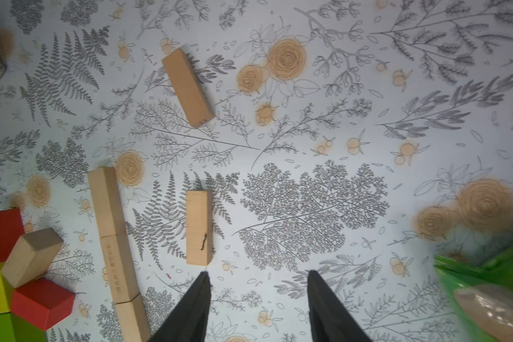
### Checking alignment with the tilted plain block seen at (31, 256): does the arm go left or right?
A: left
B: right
A

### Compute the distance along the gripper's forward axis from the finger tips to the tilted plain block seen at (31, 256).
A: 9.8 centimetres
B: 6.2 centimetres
A

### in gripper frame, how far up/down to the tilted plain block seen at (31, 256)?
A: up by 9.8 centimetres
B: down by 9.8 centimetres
B

